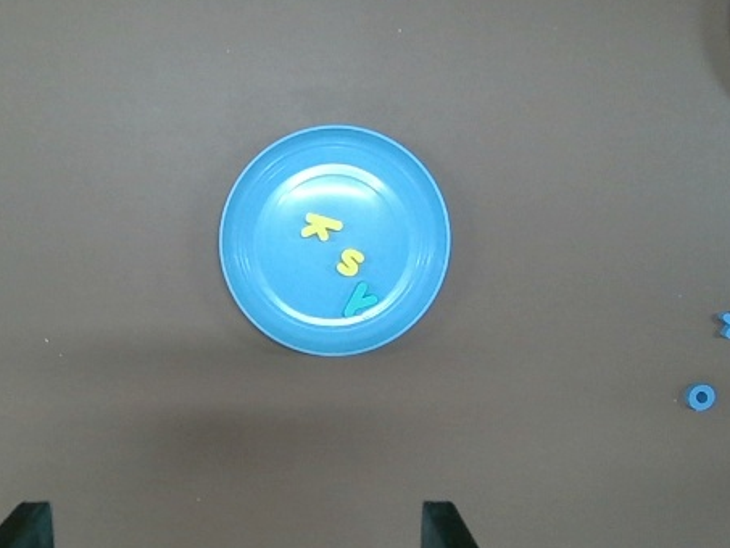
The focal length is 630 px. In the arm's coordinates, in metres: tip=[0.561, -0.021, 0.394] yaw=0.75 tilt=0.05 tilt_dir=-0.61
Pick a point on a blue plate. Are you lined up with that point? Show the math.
Blue plate: at (335, 220)
Where the gripper would land: (263, 292)
Gap right in the picture ≈ 0.065 m
Gap up in the picture ≈ 0.061 m
Picture right, in the arm's axes = (cos(yaw), sin(yaw)) = (cos(0.75), sin(0.75)) = (0.732, 0.682)
Picture up, in the arm's axes = (-sin(yaw), cos(yaw)) = (-0.682, 0.732)
Move = gap right * picture right + gap up * picture up = 0.065 * (0.732, 0.682) + 0.061 * (-0.682, 0.732) = (0.006, 0.089) m
Goal = tip + move = (0.561, -0.021) + (0.006, 0.089) = (0.567, 0.068) m
Distance to move = sqrt(0.006^2 + 0.089^2) = 0.089 m
Lined up (within 0.02 m)? 0.089 >= 0.02, so no
